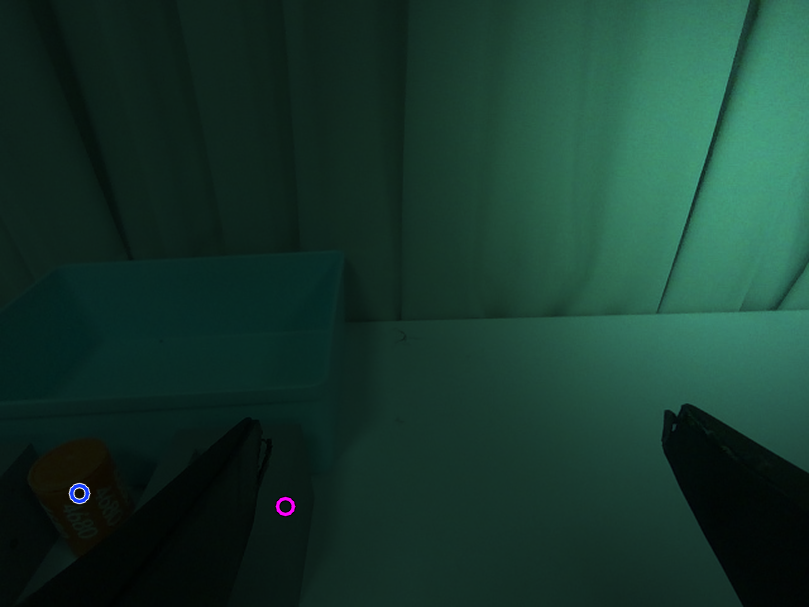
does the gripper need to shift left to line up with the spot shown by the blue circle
yep
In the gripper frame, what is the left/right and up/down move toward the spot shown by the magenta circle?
left 8.0 cm; down 18.3 cm
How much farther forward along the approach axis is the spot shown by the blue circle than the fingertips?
14.2 cm
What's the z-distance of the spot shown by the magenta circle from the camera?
30.0 cm
